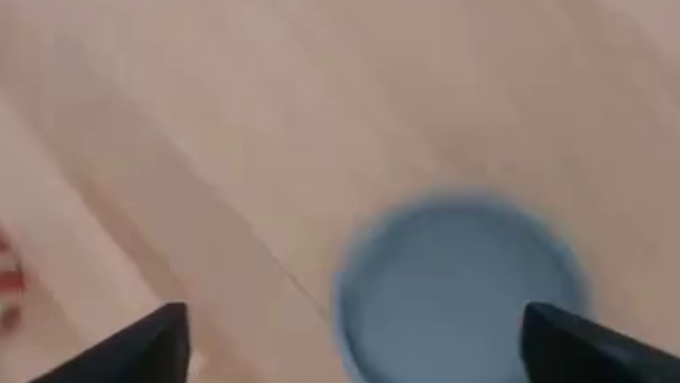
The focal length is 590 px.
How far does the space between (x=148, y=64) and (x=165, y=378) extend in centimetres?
19.7

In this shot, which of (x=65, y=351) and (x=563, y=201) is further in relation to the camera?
(x=65, y=351)

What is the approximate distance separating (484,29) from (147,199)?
155 millimetres

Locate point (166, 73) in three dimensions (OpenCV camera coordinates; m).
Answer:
(-0.075, -0.051, 0.253)

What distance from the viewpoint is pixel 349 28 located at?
232 millimetres

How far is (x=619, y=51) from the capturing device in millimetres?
207

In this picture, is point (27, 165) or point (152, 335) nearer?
point (152, 335)

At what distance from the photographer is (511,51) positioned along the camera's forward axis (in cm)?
21.6

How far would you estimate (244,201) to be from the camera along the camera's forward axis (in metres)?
0.243

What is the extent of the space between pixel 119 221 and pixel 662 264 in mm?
216

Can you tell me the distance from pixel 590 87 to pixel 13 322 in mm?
272

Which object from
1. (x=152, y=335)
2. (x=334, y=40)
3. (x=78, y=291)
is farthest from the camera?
(x=78, y=291)

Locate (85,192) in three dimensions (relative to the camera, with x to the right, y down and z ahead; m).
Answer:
(-0.117, 0.000, 0.264)

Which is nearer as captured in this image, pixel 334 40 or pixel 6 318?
pixel 334 40

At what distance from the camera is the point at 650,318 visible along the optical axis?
0.203m

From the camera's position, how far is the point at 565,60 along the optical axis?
211mm

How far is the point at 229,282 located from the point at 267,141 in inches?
2.41

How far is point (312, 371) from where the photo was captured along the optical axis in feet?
0.769

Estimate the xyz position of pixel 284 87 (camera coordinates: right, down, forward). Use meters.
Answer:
(-0.023, -0.042, 0.238)

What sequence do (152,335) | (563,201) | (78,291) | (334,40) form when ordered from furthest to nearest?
(78,291) > (334,40) > (563,201) > (152,335)

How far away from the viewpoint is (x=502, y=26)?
0.217m

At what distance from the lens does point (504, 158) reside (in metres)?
0.216

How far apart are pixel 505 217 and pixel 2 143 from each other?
23.4cm
